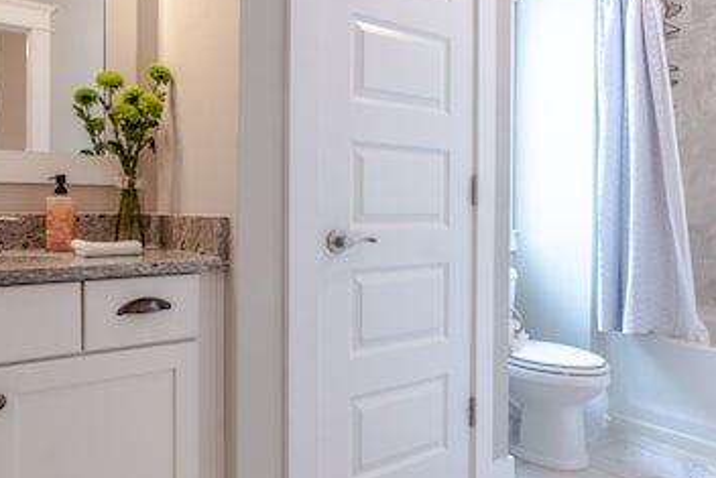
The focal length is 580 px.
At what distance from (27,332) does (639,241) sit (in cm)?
223

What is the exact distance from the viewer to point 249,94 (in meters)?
1.37

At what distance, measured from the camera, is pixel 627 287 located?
2454 mm

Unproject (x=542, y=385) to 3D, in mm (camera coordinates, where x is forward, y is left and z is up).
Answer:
(2183, -698, -547)

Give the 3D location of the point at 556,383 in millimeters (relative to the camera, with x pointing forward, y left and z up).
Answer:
(2156, -743, -533)

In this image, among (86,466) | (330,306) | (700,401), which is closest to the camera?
(86,466)

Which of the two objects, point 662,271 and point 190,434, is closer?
point 190,434

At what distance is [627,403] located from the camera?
2.60 metres

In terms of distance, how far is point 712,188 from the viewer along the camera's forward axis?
10.1 ft

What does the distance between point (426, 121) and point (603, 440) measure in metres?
1.67

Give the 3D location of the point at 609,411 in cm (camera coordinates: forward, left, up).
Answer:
(267, -116, -79)

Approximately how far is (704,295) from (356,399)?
96.3 inches

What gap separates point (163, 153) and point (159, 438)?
2.67 ft

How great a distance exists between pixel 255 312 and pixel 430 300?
587mm

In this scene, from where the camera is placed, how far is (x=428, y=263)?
176 cm

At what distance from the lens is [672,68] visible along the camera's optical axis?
3121 millimetres

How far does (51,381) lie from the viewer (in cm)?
125

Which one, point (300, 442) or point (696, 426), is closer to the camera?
point (300, 442)

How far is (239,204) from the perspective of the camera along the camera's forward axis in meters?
1.38

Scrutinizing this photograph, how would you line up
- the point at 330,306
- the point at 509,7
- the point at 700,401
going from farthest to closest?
the point at 700,401 → the point at 509,7 → the point at 330,306

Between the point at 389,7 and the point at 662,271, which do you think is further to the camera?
the point at 662,271

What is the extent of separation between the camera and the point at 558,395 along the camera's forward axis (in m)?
2.17

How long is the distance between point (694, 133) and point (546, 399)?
76.1 inches
